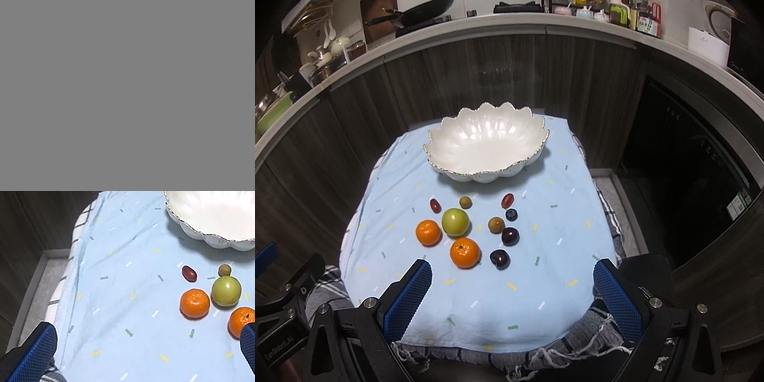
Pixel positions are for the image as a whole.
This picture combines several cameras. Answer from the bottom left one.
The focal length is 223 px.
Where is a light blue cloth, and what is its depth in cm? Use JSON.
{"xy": [137, 315], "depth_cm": 35.0}
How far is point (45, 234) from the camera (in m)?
1.004
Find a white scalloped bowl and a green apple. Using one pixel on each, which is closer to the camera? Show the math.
White scalloped bowl: pixel (229, 211), depth ≈ 50.9 cm
Green apple: pixel (225, 291), depth ≈ 32.2 cm
Compare the depths: 32.2 < 50.9
Closer to the camera: green apple
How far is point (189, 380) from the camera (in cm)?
27.1
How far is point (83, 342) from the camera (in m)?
0.323
